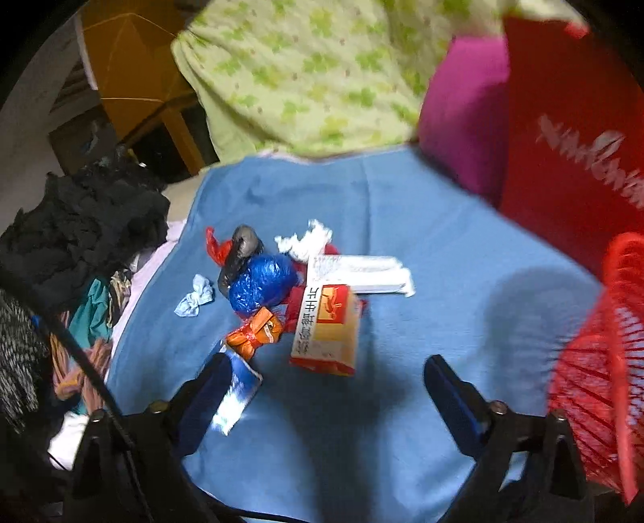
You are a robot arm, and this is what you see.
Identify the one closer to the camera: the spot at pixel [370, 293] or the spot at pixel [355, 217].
the spot at pixel [370, 293]
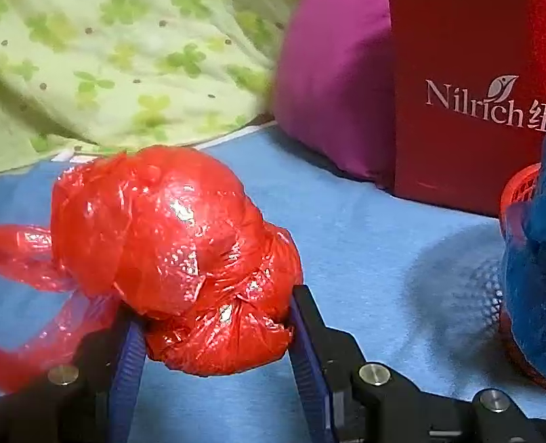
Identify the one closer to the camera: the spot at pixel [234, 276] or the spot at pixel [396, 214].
the spot at pixel [234, 276]
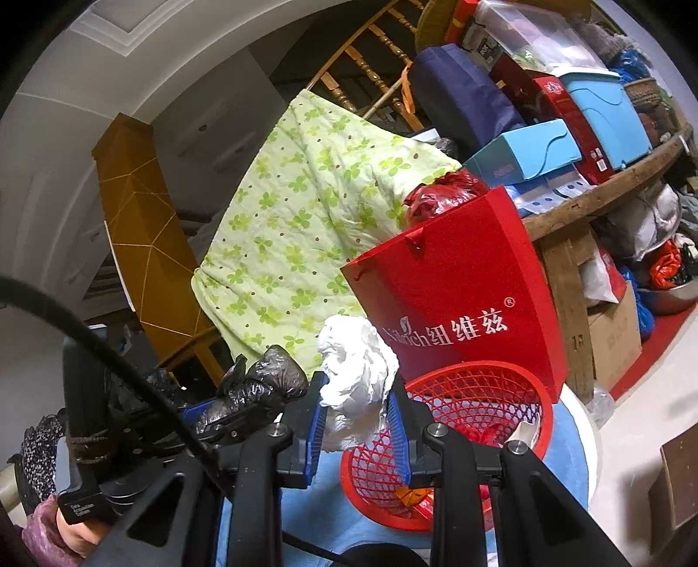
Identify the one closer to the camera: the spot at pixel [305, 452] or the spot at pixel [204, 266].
the spot at pixel [305, 452]
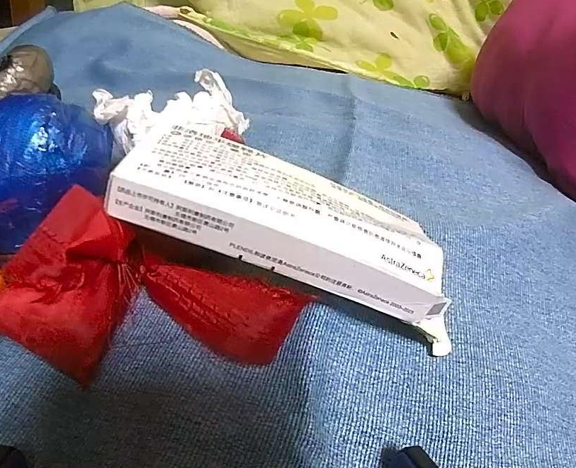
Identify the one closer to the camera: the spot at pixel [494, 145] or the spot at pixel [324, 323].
the spot at pixel [324, 323]
